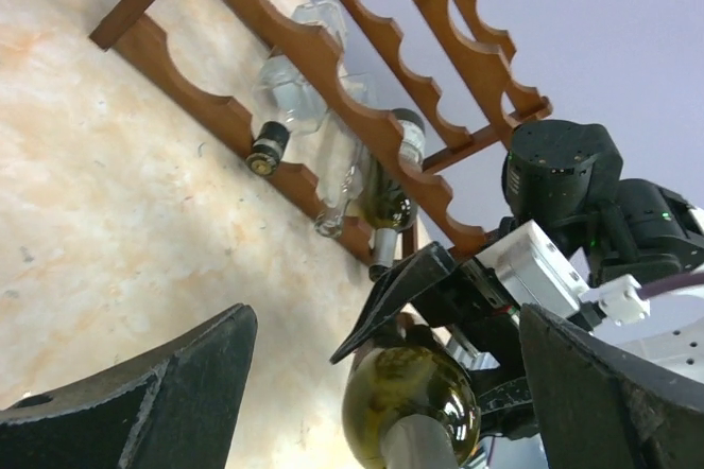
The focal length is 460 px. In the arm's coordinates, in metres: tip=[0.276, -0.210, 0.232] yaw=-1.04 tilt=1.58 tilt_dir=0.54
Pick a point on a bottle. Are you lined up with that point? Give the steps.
Bottle: pixel (410, 418)
Spot straight below the gripper: (77, 454)
Error right in the picture: about 0.066 m
Error up in the picture: about -0.005 m (measured in the arm's xy plane; from this camera angle, the point appears above the landing spot)
Picture right, in the arm's axes = (cos(yaw), sin(yaw)) = (cos(-1.04), sin(-1.04)) = (0.506, -0.862)
Picture up, in the arm's axes = (-sin(yaw), cos(yaw)) = (0.862, 0.506)
Move = error right * picture right + error up * picture up = 0.066 * (0.506, -0.862) + (-0.005) * (0.862, 0.506) = (0.029, -0.059) m
New position = tip + move = (0.276, -0.210) + (0.029, -0.059) = (0.305, -0.269) m
Distance to move = sqrt(0.029^2 + (-0.059)^2) = 0.066 m
Lined up (within 0.02 m)? 0.066 >= 0.02, so no
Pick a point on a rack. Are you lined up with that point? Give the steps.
Rack: pixel (129, 32)
Spot straight below the gripper: (77, 454)
Error right in the picture: about -0.106 m (measured in the arm's xy plane; from this camera angle, the point appears right of the landing spot)
Error up in the picture: about 0.292 m
Picture right, in the arm's axes = (cos(yaw), sin(yaw)) = (cos(-1.04), sin(-1.04)) = (0.506, -0.862)
Picture up, in the arm's axes = (-sin(yaw), cos(yaw)) = (0.862, 0.506)
Move = error right * picture right + error up * picture up = -0.106 * (0.506, -0.862) + 0.292 * (0.862, 0.506) = (0.198, 0.239) m
New position = tip + move = (0.276, -0.210) + (0.198, 0.239) = (0.474, 0.029) m
Distance to move = sqrt(0.198^2 + 0.239^2) = 0.310 m
Lined up (within 0.02 m)? 0.310 >= 0.02, so no
